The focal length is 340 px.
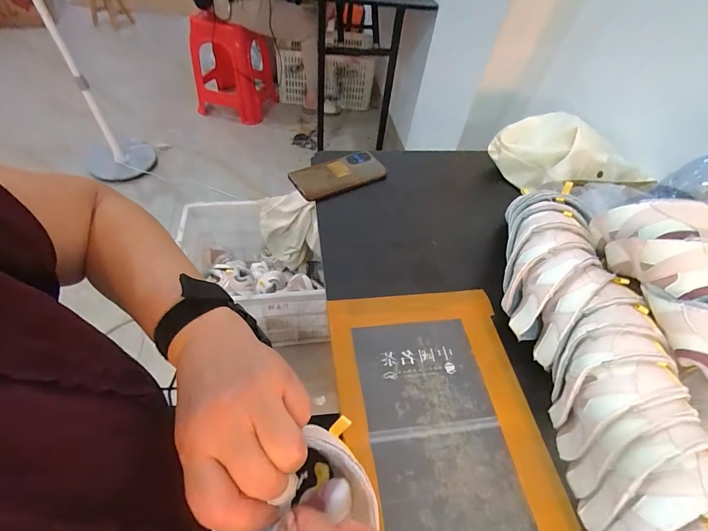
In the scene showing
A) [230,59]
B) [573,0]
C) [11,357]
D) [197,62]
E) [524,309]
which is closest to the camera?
[11,357]

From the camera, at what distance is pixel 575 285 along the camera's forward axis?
1.221ft

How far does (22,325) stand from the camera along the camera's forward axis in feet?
0.67

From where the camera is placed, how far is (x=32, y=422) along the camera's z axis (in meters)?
0.18

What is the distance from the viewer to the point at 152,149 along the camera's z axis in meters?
1.78

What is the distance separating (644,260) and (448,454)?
0.28 m

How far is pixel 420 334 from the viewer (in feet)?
1.39

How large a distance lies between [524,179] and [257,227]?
0.88 meters

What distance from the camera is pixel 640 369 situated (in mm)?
305

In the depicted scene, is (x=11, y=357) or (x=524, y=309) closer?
(x=11, y=357)

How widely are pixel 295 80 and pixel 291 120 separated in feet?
0.71

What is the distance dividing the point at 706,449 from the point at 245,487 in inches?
13.91

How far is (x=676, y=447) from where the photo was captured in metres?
0.27

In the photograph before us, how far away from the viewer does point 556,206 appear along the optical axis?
45.1 cm

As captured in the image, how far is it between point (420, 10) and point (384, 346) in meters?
1.40

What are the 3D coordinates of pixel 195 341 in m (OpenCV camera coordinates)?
(-0.122, 0.058, 0.263)

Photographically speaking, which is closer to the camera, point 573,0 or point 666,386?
point 666,386

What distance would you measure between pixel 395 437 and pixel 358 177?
1.386 feet

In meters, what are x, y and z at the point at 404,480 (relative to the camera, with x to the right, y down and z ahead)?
(0.048, 0.204, 0.324)

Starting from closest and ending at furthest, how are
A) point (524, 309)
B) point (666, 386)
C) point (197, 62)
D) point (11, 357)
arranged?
1. point (11, 357)
2. point (666, 386)
3. point (524, 309)
4. point (197, 62)

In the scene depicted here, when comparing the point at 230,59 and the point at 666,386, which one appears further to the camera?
the point at 230,59

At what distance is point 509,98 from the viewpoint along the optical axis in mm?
967

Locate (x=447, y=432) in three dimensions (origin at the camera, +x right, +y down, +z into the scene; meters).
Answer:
(0.097, 0.173, 0.355)
